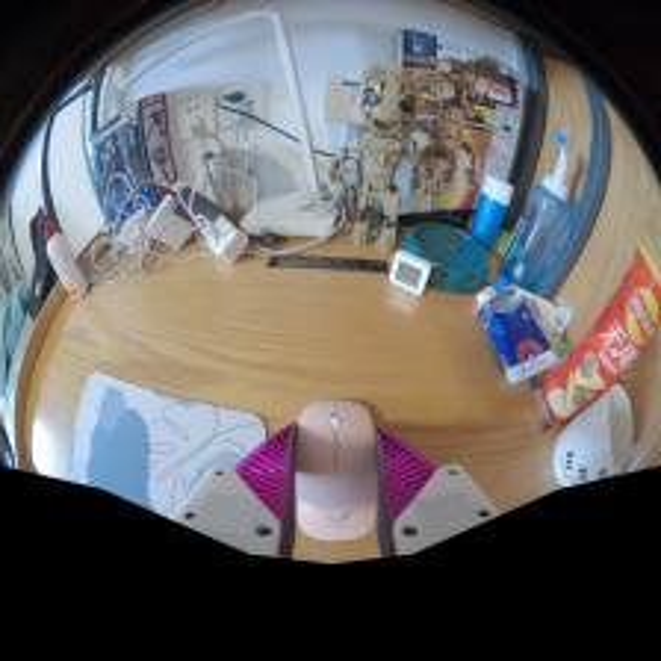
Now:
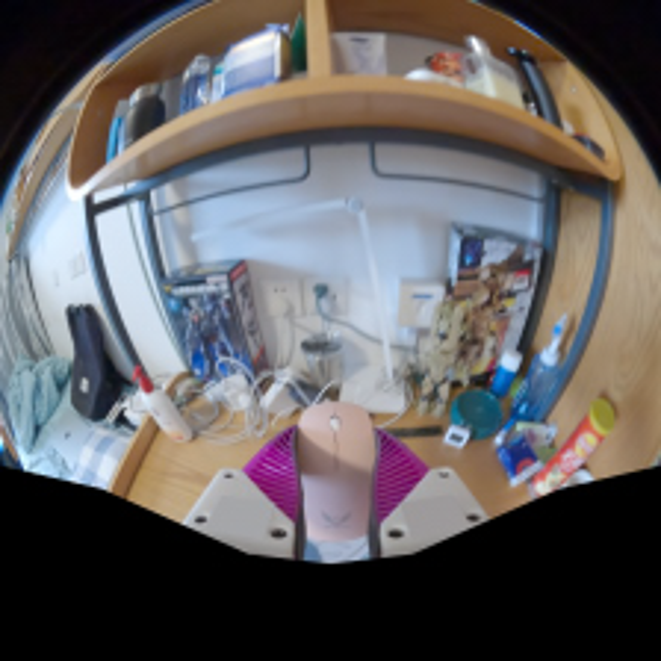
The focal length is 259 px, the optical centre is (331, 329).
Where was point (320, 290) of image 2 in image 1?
[233, 97]
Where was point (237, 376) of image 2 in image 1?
[139, 212]
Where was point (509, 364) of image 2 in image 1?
[495, 191]
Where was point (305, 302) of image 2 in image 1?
[219, 117]
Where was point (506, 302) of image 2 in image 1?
[481, 110]
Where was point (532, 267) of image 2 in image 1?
[514, 85]
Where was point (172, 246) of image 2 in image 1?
[108, 109]
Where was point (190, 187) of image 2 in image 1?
out of view
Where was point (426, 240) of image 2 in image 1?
[367, 43]
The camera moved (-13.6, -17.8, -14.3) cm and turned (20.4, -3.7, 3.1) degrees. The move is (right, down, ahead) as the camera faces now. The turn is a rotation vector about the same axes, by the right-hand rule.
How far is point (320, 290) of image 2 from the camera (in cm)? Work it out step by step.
Match in image 1: (233, 97)
Lens distortion: too large to triangulate
Depth ~ 52.8 cm
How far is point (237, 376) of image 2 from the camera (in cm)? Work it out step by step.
Match in image 1: (139, 212)
Lens distortion: too large to triangulate
Depth ~ 57.5 cm
